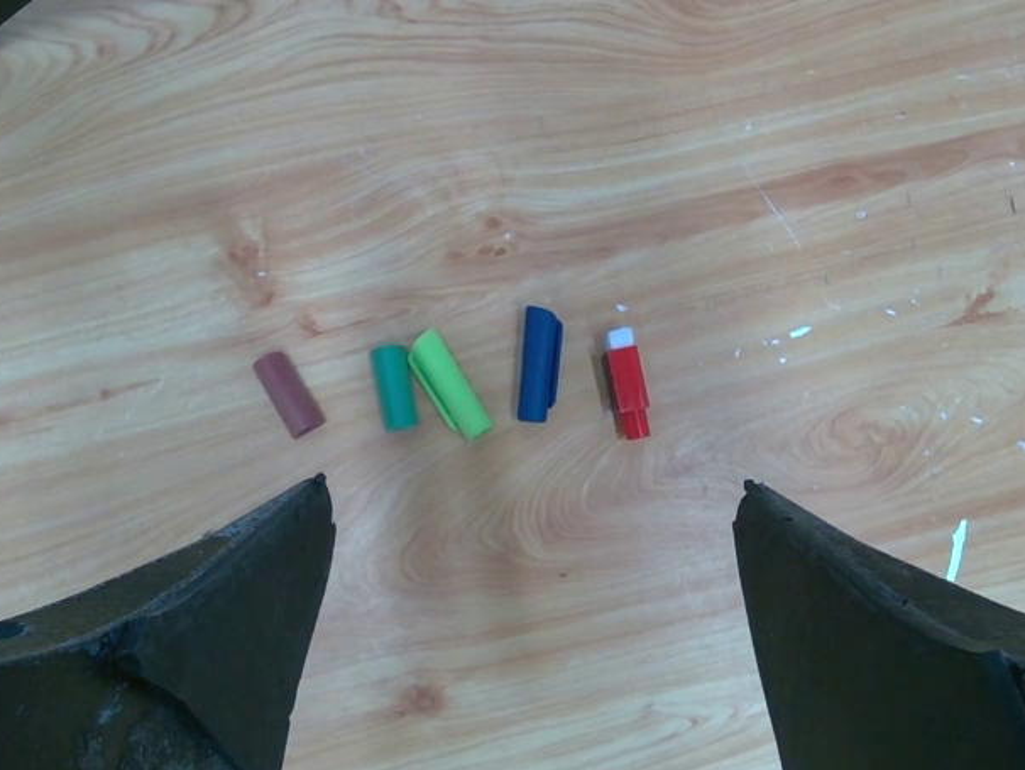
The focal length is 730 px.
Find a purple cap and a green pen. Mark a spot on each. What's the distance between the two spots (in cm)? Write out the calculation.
Purple cap: pixel (278, 373), depth ~ 26.0 cm
Green pen: pixel (442, 379), depth ~ 26.1 cm
Offset across the image ~ 5.8 cm
Depth offset = 26.1 - 26.0 = 0.1 cm
Total distance = sqrt(offset across the image**2 + depth offset**2) = sqrt(5.8**2 + 0.1**2) = 5.8 cm
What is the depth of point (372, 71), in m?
0.278
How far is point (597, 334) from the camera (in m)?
0.277
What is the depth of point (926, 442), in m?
0.284
